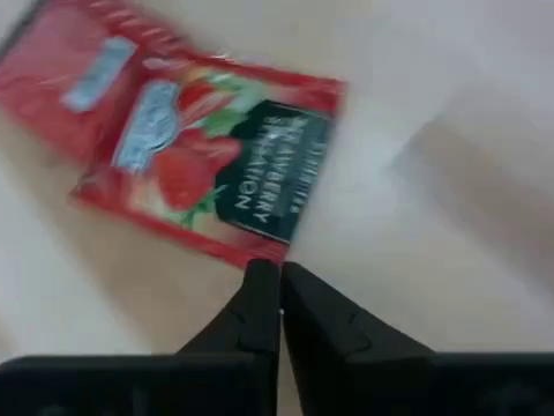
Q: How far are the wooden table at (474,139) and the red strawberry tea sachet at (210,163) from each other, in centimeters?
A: About 7.8 centimeters apart.
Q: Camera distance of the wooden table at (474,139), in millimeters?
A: Roughly 112 millimeters from the viewpoint.
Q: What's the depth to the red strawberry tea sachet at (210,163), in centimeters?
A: Approximately 11.7 centimeters.
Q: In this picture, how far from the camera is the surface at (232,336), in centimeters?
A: The depth is 6.3 centimeters.
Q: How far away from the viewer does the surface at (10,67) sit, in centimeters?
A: About 14.1 centimeters from the camera.
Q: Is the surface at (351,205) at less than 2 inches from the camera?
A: No.
